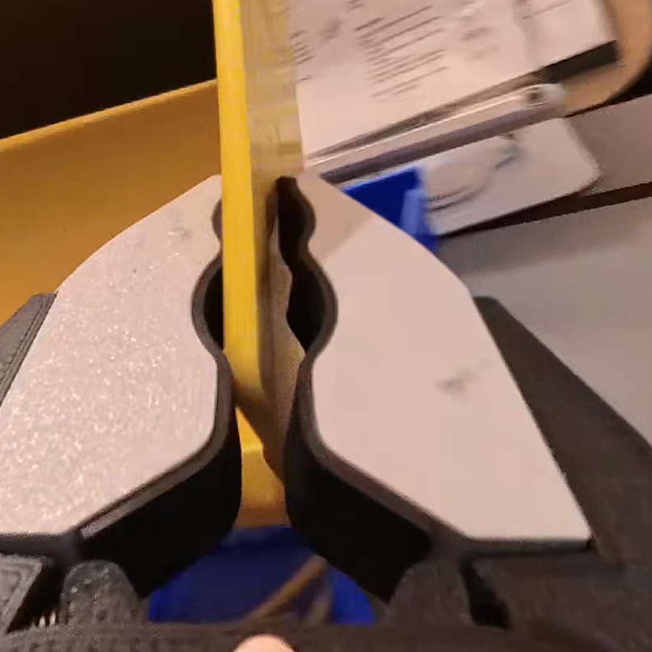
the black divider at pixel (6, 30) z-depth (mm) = 190
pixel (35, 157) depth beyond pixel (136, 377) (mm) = 155
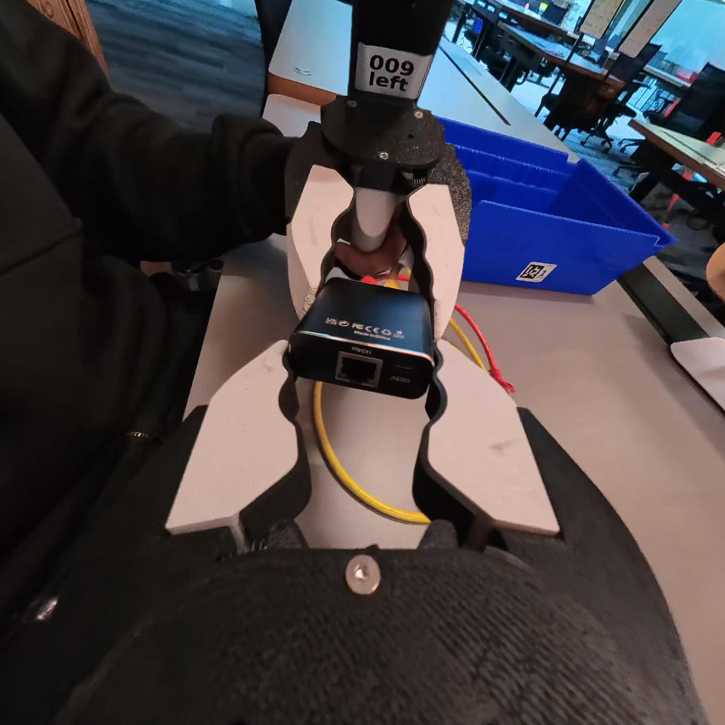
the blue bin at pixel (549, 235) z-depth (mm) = 333
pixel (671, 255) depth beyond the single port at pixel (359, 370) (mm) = 2527
